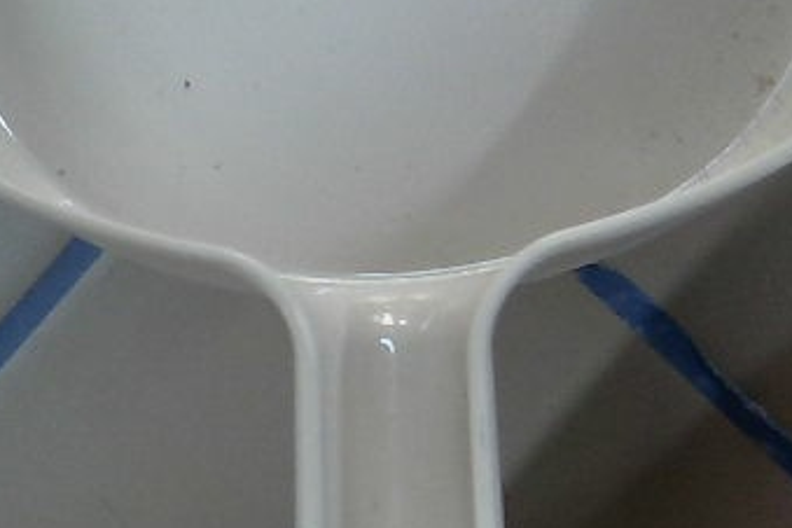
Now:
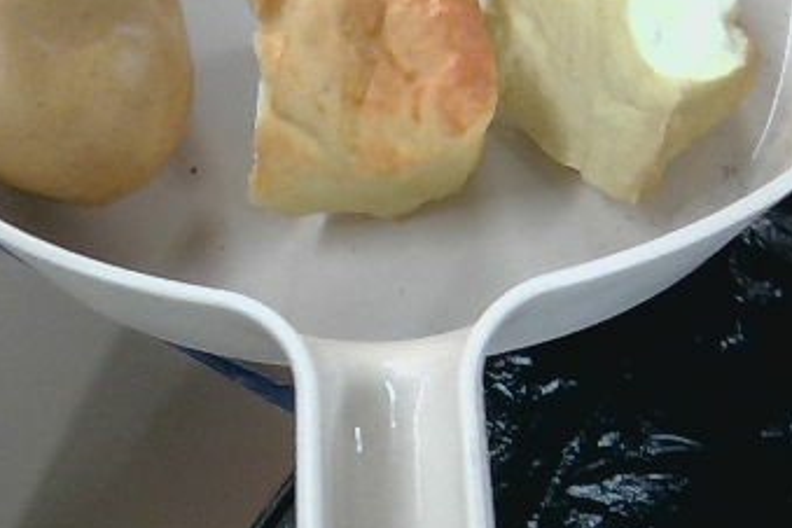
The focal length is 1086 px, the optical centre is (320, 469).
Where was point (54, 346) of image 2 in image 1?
[530, 417]
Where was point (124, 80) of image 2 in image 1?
out of view
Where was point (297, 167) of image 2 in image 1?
out of view
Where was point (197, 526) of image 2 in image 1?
out of view
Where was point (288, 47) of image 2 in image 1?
out of view
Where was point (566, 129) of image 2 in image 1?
out of view
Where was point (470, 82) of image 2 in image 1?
out of view
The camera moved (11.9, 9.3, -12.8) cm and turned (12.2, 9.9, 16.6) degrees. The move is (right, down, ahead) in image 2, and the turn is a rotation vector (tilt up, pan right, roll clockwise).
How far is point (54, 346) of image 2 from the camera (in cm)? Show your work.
Match in image 1: (530, 417)
Lens distortion: small
Corrected for the turn = (530, 417) rotated by (-12.2, -9.9, -16.6) degrees = (353, 615)
Disparity in x = 353 − 54 = 299 px
Pixels from centre = 353 − 320 = 33 px
Depth = (focal length × move right − pixels from centre × move ahead) ÷ disparity = (1086 × 11.9 − 33 × (-12.8)) ÷ 299 = (12923.4 − (-422.4)) ÷ 299 = 13345.8 ÷ 299 = 44.6 cm
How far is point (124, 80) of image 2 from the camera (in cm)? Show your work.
Match in image 1: out of view, so can't triangulate
Depth by eye ≈ 22.2 cm
